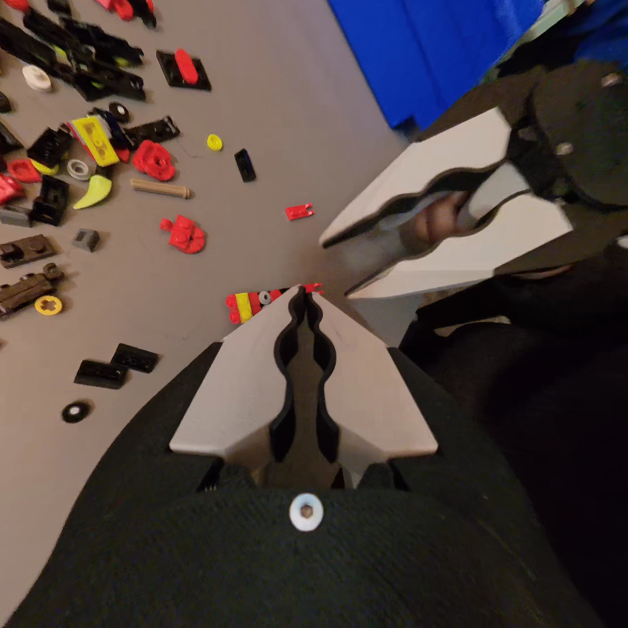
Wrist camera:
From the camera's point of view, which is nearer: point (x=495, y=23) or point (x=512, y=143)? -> point (x=512, y=143)
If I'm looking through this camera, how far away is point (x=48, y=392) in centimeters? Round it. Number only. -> 11
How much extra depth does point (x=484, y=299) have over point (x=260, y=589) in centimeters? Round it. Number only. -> 29
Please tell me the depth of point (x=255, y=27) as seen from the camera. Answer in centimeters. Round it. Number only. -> 20
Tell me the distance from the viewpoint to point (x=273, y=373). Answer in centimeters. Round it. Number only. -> 8
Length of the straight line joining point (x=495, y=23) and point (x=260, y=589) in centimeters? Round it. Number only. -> 31
